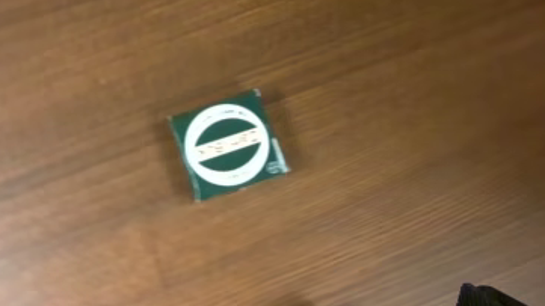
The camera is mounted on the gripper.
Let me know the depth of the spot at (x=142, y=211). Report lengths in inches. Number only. 13.7
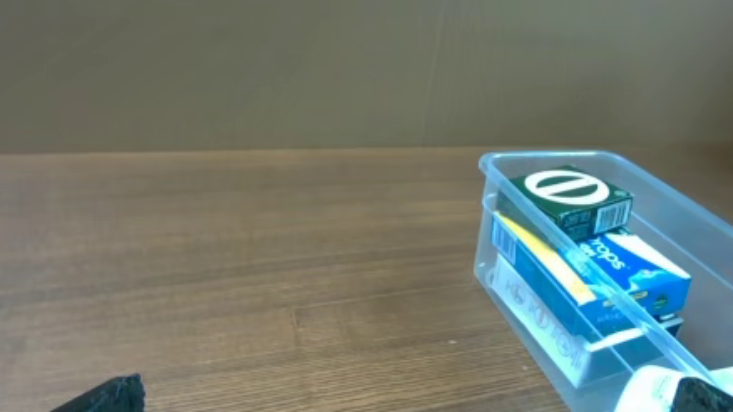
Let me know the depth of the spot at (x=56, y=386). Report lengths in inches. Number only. 12.4
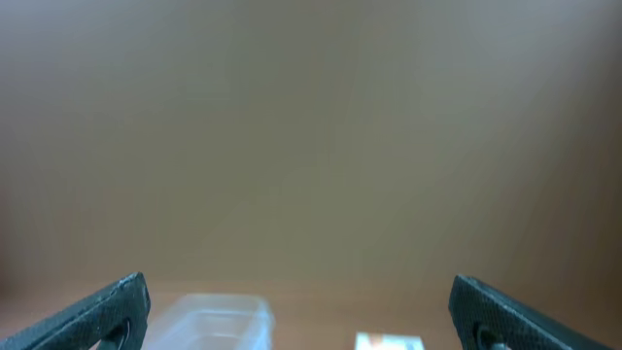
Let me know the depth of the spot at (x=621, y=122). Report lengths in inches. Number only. 20.0
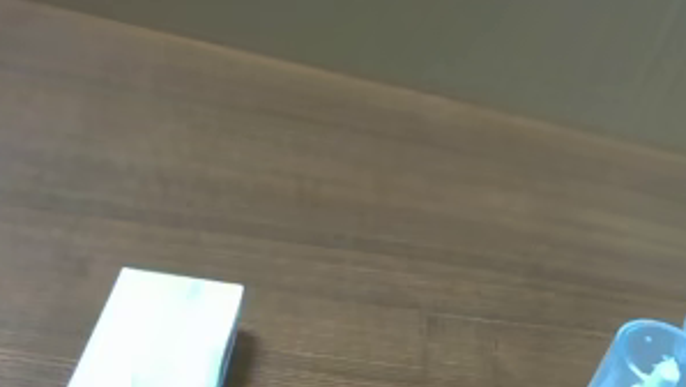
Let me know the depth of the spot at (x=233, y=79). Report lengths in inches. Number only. 22.2
